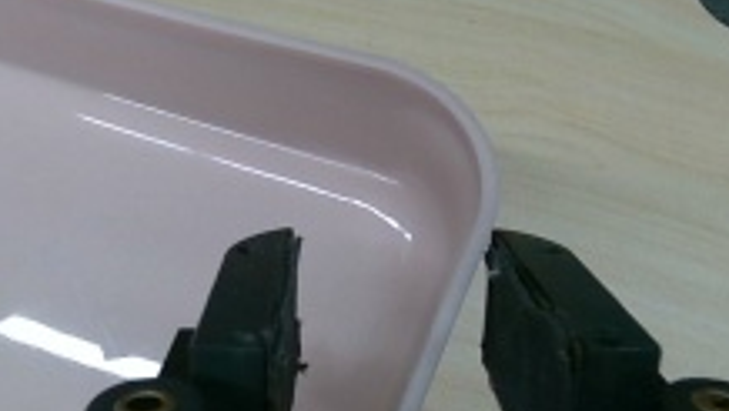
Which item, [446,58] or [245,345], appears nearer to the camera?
[245,345]

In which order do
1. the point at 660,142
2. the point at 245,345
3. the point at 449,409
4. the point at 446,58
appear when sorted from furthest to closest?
the point at 446,58 → the point at 660,142 → the point at 449,409 → the point at 245,345

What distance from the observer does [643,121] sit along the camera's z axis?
229 mm

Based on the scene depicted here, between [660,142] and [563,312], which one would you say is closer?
[563,312]

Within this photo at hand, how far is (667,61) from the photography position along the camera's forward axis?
23.8 centimetres

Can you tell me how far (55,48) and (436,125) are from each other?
3.36 inches

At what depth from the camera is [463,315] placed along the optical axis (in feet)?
0.676

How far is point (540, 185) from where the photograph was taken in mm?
222

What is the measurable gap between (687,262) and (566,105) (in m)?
0.061

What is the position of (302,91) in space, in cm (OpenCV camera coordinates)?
(-1.2, -2.1, 13.5)

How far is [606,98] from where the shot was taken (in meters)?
0.233

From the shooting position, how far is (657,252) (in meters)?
0.210

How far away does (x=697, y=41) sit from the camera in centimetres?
24.0

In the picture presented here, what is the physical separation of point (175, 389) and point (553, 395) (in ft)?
0.131

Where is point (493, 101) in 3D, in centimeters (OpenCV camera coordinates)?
(4.1, -3.3, 23.7)

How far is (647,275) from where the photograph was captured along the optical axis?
0.207m

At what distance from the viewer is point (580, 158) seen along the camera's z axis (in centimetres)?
22.5

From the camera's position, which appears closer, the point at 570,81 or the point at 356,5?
the point at 570,81

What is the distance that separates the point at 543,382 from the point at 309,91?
2.90 inches

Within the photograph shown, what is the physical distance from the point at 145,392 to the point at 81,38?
10.0cm

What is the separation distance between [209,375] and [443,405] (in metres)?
0.133

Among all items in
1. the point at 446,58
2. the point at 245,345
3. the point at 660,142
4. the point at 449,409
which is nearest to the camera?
the point at 245,345

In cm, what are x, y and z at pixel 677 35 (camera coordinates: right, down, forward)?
(10.1, -5.5, 24.2)
